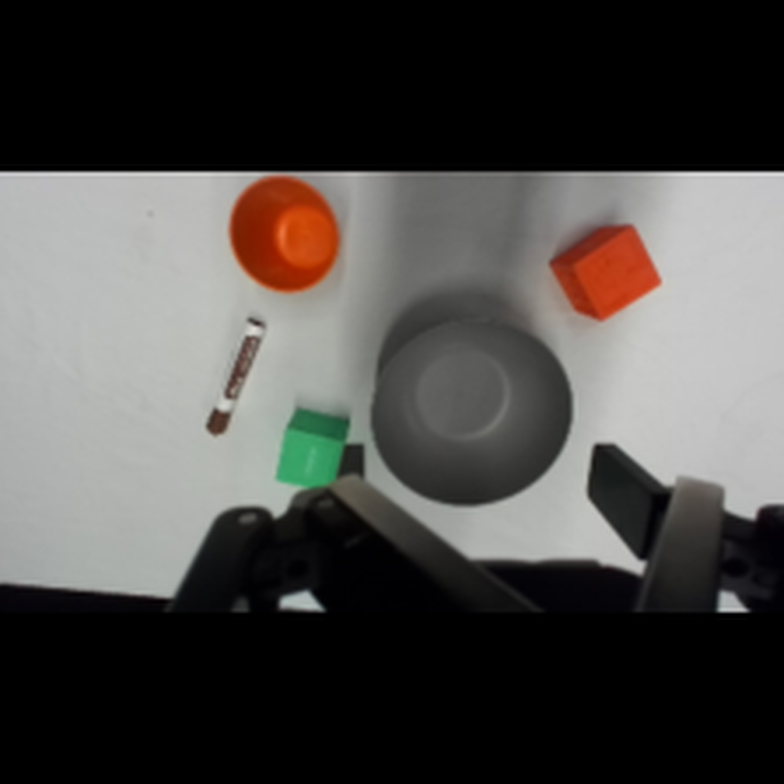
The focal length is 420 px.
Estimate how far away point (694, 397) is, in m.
0.426
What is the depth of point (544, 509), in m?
0.468
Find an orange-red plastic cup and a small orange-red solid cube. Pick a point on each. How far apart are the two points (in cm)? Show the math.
Orange-red plastic cup: pixel (285, 232), depth ≈ 37.3 cm
Small orange-red solid cube: pixel (610, 267), depth ≈ 33.9 cm
Offset in the image plane ≈ 27.2 cm
Depth offset = 37.3 - 33.9 = 3.4 cm
Straight-line distance = √(offset in the image plane² + depth offset²) = √(27.2² + 3.4²) = 27.4 cm
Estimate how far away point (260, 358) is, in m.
0.413
